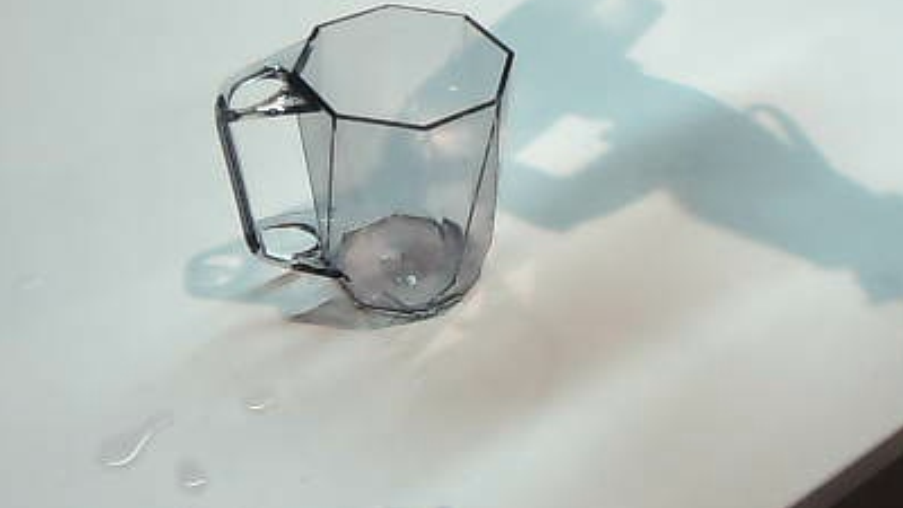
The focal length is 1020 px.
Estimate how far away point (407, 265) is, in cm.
39.4
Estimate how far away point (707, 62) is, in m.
0.574
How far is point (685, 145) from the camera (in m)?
0.512
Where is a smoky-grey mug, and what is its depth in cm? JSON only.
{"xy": [387, 165], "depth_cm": 35.5}
